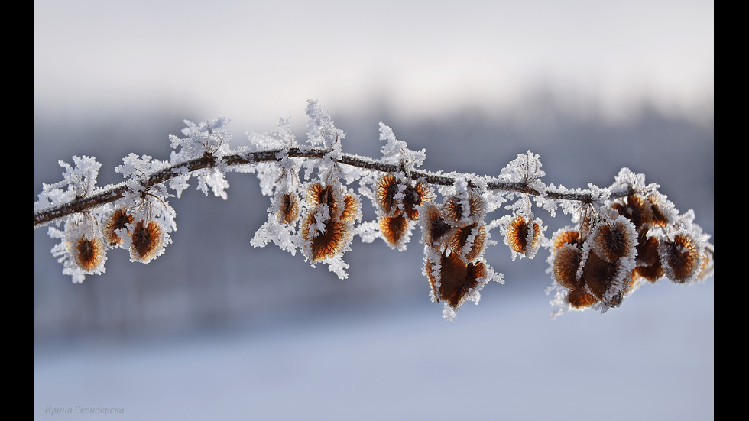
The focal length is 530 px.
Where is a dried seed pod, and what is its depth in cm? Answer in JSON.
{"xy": [454, 278], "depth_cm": 9.1}
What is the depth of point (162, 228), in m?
0.094
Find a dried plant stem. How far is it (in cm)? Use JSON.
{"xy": [299, 152], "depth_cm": 8.9}
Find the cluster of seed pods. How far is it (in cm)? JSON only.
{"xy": [626, 250], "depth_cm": 9.3}
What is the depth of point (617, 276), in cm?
9.3
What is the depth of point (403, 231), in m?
0.093
